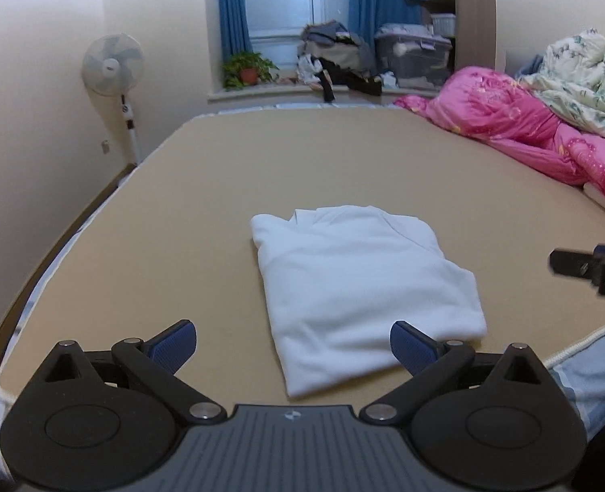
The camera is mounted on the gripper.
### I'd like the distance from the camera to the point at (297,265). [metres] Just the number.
0.363

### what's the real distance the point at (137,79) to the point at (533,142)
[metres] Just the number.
2.292

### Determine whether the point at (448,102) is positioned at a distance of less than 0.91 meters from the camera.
no

